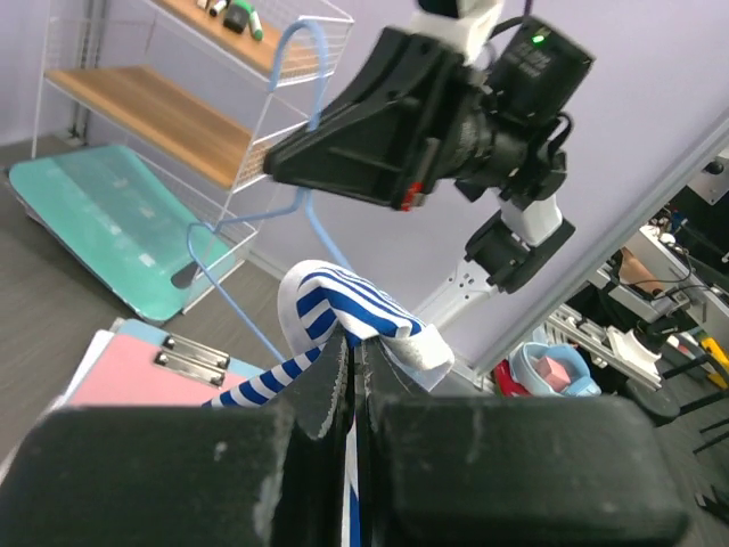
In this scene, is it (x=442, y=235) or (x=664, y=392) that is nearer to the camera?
(x=442, y=235)

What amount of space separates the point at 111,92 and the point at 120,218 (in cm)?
19.9

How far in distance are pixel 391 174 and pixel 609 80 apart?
57.2cm

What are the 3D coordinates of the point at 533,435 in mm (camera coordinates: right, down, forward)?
(12, 12, 33)

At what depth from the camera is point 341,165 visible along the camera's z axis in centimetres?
26.2

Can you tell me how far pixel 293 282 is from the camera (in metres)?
0.156

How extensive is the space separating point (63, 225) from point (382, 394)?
0.717 m

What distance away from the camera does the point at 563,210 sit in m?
0.779

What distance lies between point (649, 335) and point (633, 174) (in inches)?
33.48

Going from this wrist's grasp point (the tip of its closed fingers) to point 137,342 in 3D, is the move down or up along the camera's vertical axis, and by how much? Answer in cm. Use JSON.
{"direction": "down", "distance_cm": 7.5}

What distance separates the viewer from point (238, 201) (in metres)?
0.906

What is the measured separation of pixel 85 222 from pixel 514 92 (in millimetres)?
644

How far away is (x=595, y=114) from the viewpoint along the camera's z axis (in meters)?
0.693

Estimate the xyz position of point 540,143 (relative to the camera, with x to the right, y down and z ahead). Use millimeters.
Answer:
(138, -105, 351)

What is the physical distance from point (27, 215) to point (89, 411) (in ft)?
2.863

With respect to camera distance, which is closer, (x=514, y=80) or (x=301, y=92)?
(x=514, y=80)

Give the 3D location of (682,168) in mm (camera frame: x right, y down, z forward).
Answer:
(496, -168, 690)

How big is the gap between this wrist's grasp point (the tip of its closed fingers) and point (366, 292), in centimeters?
1.8

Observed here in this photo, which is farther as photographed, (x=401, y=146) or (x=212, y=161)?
(x=212, y=161)

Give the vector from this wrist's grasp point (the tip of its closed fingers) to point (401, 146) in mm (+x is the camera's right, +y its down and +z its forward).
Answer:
(25, -97, 124)

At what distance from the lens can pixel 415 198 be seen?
0.286 metres

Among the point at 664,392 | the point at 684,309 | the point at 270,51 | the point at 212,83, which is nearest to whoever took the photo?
the point at 270,51

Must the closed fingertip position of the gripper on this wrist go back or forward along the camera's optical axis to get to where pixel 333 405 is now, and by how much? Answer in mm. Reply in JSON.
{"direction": "back", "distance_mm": 67}

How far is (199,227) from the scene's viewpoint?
85.6cm

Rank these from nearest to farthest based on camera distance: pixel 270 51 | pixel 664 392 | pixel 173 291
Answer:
pixel 270 51
pixel 173 291
pixel 664 392

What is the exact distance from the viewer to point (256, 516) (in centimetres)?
3.2

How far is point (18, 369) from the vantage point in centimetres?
54.4
